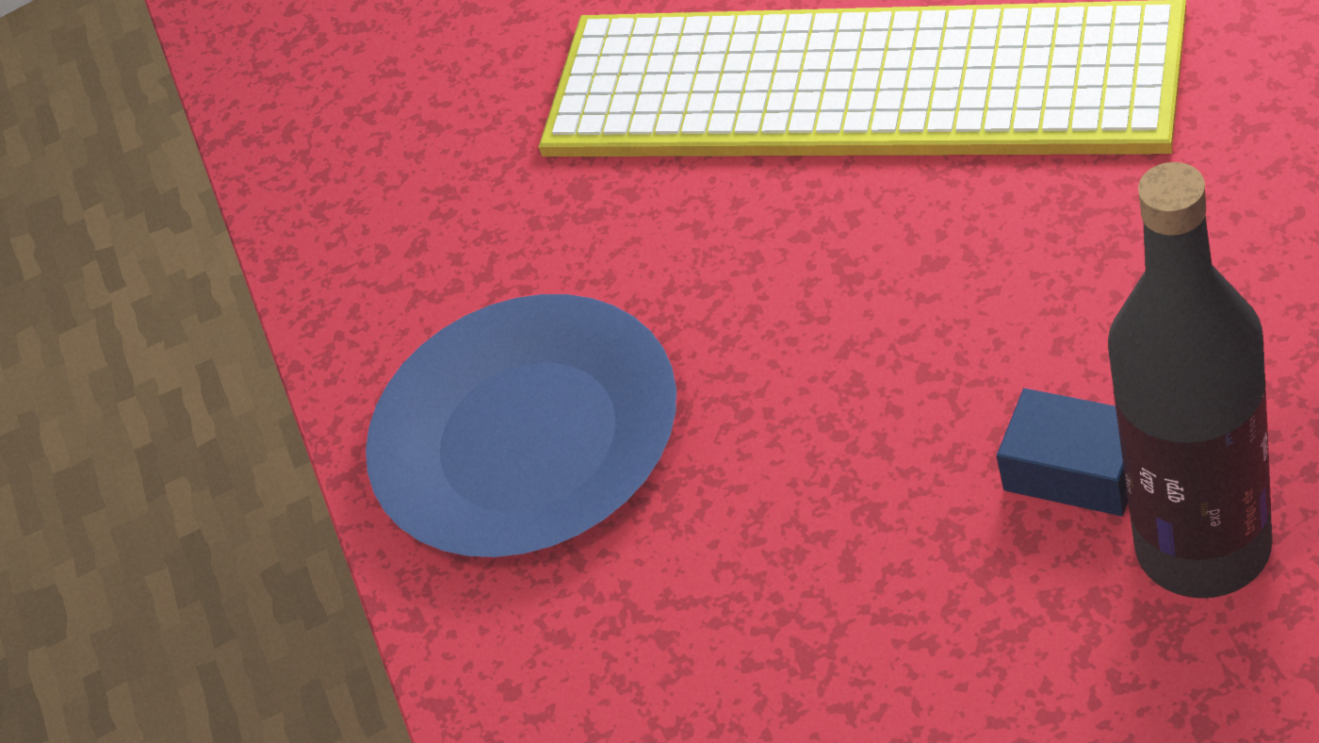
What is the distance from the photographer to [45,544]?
2.65 meters

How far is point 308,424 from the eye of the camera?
146.6cm

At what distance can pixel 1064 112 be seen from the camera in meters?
1.45

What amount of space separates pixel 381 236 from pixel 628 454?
11.53 inches

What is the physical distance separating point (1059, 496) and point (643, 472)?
0.25 metres

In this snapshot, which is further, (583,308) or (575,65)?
(575,65)

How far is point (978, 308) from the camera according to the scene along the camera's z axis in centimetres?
139.2

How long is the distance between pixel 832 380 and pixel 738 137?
0.22 m

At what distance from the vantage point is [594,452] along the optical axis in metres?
1.39

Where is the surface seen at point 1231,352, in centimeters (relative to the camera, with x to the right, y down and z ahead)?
(27.9, -0.9, 108.0)

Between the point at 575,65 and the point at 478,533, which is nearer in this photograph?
the point at 478,533

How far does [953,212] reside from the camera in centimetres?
144.4

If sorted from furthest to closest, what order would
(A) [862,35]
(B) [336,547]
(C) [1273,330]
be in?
1. (B) [336,547]
2. (A) [862,35]
3. (C) [1273,330]

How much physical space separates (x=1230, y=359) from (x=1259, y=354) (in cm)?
2.1

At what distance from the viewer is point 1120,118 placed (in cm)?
143.7

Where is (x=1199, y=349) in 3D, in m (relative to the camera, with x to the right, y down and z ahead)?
(0.261, -0.011, 1.074)

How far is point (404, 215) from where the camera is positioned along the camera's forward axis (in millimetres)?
1563

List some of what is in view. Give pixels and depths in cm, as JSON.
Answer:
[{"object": "block", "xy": [1064, 453], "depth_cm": 126.5}, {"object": "bottle", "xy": [1191, 403], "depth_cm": 109.0}]
